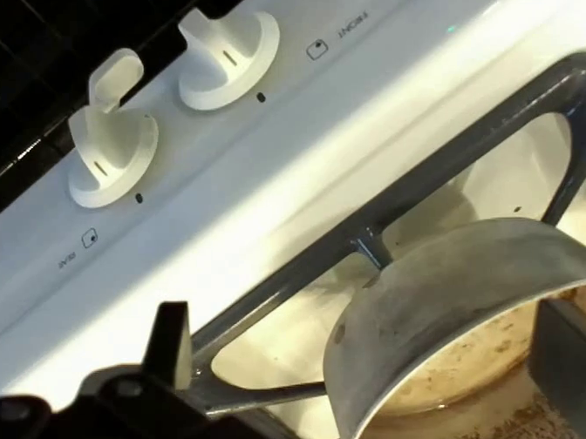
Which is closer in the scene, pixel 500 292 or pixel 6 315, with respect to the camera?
pixel 500 292

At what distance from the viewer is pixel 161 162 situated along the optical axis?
31.8 centimetres

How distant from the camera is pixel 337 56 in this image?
297 millimetres

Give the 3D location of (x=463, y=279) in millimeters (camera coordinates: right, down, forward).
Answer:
(68, 24, 265)

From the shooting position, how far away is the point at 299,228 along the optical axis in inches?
12.05

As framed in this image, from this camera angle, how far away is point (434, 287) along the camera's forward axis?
0.877 ft

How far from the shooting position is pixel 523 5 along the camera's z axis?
10.90 inches

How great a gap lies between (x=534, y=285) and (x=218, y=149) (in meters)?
0.150

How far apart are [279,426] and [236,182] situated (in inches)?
6.74

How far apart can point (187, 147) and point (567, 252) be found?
6.94 inches

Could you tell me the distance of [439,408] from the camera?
37.9 centimetres

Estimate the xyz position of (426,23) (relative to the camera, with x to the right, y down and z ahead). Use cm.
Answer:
(5.7, -8.4, 28.3)

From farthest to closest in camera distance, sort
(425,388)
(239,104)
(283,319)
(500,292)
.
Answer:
(425,388) → (283,319) → (239,104) → (500,292)

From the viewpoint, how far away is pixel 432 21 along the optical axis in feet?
0.925

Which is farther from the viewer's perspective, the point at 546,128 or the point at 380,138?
the point at 546,128

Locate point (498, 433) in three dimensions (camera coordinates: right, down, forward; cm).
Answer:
(11.6, 12.2, 36.9)

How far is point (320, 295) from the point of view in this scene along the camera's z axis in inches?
13.20

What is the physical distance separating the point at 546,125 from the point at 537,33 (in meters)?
0.056

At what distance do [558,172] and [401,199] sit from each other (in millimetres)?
94

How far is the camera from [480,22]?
0.275m

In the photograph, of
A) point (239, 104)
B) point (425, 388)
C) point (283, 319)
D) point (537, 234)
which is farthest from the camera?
point (425, 388)

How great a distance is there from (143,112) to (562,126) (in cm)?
21.1
